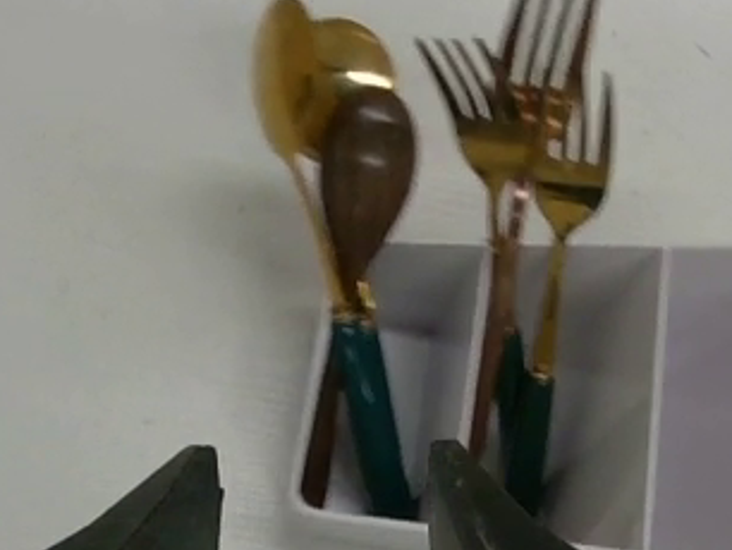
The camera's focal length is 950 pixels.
front-most of the spot at pixel (20, 457), the spot at pixel (723, 266):
The spot at pixel (723, 266).
Euclidean the spot at pixel (20, 457)–the spot at pixel (316, 46):
18.9 cm.
the spot at pixel (369, 505) z distance from camera:
34.6 cm.
the spot at pixel (159, 362) z-depth:
37.2 cm.
lens-to-spot at pixel (455, 254) distance:
31.4 cm.
point-to-point distance the spot at pixel (369, 505)–the spot at pixel (75, 292):
14.5 cm.
the spot at pixel (75, 292) vs the spot at pixel (316, 46) nearer camera:
The spot at pixel (316, 46).
